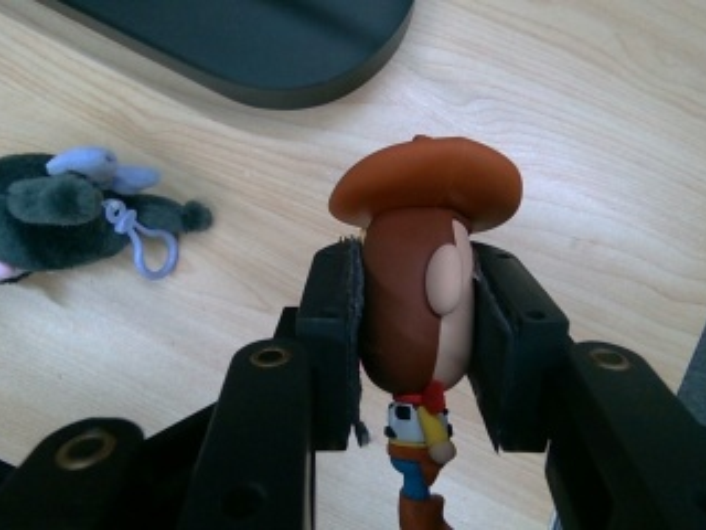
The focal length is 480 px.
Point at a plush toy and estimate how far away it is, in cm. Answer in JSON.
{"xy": [47, 213], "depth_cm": 17.6}
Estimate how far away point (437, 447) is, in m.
0.077
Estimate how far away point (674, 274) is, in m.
0.275
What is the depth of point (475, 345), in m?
0.092
